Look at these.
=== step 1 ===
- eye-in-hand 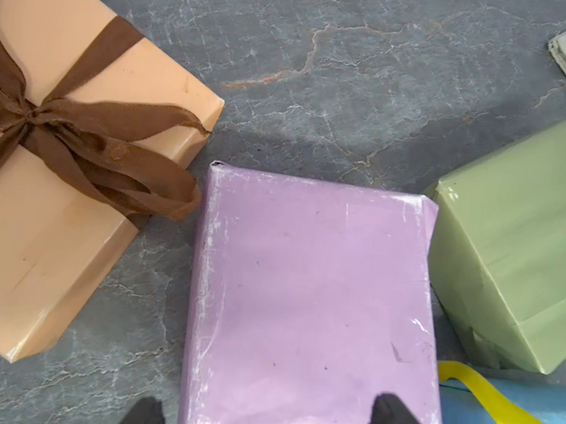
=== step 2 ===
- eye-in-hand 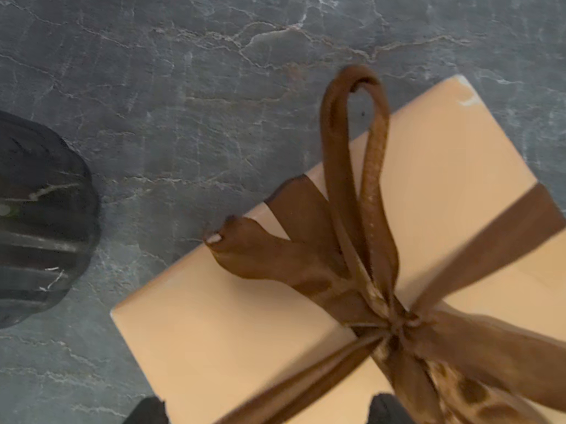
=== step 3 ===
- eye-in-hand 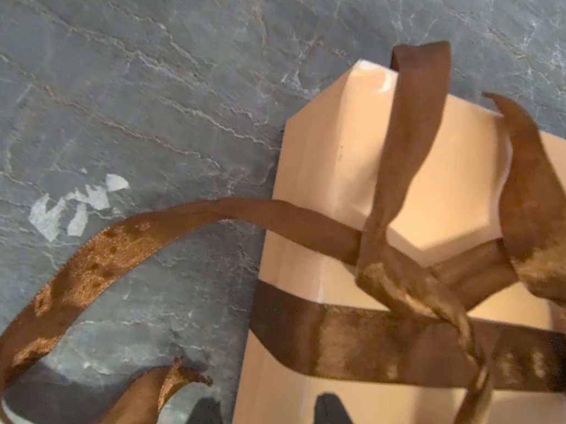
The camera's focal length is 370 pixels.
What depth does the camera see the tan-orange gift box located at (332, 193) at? About 11.7 cm.
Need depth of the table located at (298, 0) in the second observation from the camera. About 23.0 cm.
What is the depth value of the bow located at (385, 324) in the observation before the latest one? About 13.7 cm.
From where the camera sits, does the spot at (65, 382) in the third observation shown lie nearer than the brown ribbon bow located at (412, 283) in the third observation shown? Nope.
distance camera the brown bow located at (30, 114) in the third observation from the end About 17.7 cm.
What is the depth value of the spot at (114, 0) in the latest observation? About 15.8 cm.
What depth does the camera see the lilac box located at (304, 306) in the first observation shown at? About 18.9 cm.
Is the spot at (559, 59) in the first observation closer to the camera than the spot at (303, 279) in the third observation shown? Nope.
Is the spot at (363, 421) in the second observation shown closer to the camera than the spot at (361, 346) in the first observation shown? Yep.
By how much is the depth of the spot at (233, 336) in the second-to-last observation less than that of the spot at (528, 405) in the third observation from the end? 8.2 cm.
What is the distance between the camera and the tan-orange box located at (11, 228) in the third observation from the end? About 17.2 cm.
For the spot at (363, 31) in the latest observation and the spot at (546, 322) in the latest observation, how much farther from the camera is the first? About 6.5 cm.
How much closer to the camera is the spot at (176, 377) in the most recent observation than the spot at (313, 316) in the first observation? 3.6 cm.
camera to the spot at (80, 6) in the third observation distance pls About 15.3 cm.
